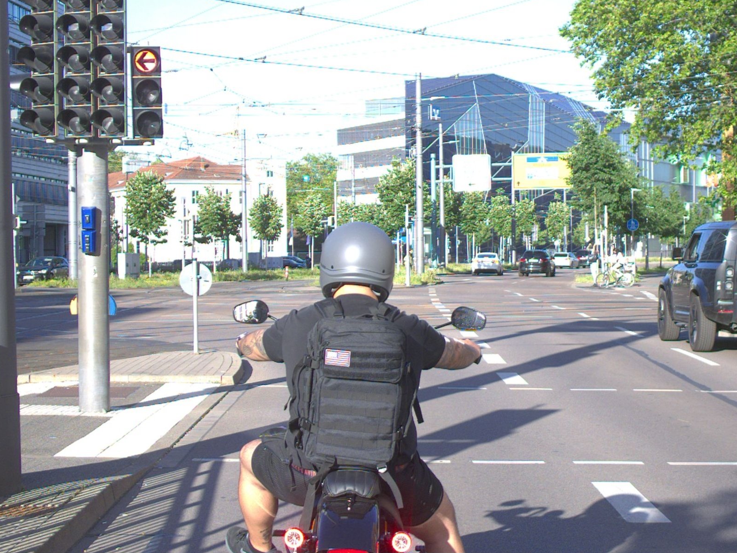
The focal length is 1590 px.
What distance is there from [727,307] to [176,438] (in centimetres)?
1142

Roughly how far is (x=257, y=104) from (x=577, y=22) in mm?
29990

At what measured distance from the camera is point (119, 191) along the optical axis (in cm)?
1413

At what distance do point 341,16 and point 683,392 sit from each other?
16525 millimetres

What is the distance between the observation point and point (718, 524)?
8.90 m

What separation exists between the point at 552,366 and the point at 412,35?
11.6m

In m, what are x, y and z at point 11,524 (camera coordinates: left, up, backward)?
(1.81, -1.25, -8.08)

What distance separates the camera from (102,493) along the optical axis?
9.09m

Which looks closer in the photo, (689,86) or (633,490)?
(633,490)

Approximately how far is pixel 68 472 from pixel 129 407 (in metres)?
4.39

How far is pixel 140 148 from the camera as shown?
1403cm

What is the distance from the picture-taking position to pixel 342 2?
26.9m

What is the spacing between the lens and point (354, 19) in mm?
32085

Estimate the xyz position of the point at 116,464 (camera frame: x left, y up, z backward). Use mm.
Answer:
(1740, -1290, -11014)

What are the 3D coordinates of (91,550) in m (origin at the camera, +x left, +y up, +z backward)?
(1.40, -1.37, -8.03)

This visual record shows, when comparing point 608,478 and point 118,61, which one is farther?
point 118,61

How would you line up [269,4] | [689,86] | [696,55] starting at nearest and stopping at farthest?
[269,4]
[696,55]
[689,86]

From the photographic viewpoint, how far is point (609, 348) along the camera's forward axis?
77.2 ft

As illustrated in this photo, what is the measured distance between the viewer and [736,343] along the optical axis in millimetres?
22013

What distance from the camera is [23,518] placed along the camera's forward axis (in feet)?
27.2

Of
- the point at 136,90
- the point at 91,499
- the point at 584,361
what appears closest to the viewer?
the point at 91,499

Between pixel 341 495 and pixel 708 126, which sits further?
pixel 708 126

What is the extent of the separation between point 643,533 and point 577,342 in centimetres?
1624
